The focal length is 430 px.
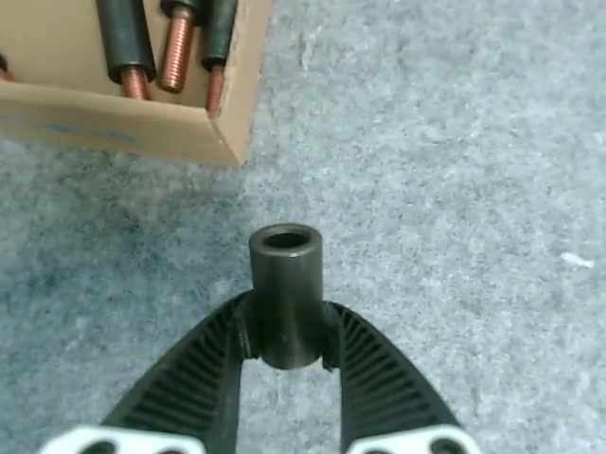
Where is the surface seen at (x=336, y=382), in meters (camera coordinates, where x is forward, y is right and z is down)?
(0.161, 0.008, 0.059)

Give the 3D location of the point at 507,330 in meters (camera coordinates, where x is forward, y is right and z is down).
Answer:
(0.162, 0.073, 0.039)

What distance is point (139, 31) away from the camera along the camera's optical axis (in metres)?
0.17

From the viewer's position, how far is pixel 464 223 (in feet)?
0.55

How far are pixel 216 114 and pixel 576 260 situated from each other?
14.2cm

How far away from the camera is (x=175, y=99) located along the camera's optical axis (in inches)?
6.91

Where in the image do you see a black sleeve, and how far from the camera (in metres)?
[285,274], 0.104 metres

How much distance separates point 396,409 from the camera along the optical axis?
84 mm

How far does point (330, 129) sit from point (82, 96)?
8.9 cm

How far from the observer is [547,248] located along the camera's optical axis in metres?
0.17

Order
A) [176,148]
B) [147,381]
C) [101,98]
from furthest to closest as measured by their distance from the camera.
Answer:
[176,148], [101,98], [147,381]

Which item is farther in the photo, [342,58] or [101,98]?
[342,58]

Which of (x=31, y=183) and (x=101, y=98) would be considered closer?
(x=101, y=98)

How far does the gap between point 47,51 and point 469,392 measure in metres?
0.22

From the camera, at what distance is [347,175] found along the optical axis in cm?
17.1

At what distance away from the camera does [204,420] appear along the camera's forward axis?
0.08 meters

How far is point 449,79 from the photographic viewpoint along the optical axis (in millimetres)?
174

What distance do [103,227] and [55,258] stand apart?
0.02 meters
